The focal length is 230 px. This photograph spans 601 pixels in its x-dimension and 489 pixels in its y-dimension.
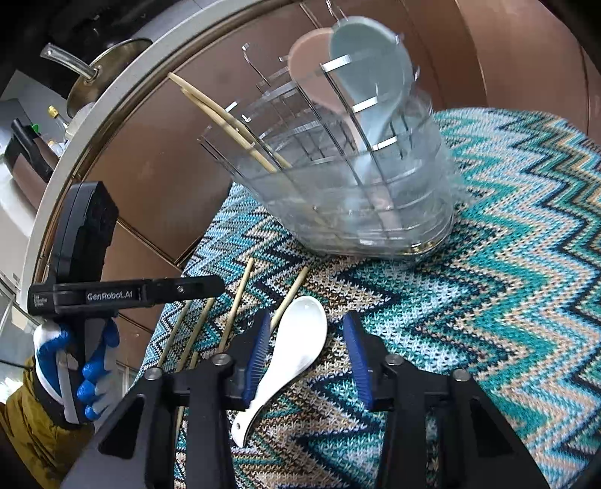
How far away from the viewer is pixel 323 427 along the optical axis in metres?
0.112

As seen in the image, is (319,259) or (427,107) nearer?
(427,107)

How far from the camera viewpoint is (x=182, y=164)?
369mm

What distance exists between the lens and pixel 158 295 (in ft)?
0.448

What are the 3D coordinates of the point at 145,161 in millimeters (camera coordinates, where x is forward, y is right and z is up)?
(331, -301, 177)

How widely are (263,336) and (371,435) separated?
0.274 ft

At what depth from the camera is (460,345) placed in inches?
3.90

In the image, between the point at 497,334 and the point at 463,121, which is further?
the point at 463,121

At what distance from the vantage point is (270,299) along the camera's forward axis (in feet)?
0.645

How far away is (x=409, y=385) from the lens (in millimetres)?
62

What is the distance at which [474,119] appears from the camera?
17.9cm

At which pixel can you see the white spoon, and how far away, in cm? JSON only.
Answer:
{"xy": [296, 345], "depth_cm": 15.0}

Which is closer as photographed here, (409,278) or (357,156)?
(357,156)

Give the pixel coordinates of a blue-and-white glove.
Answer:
(94, 370)

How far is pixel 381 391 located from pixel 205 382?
5.9cm

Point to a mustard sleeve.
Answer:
[33, 432]

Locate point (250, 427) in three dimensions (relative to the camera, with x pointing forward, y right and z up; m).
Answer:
(0.133, -0.041, -0.125)

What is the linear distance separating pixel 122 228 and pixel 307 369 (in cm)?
47.2

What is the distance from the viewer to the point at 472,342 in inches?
3.77

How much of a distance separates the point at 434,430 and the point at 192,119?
0.497 metres
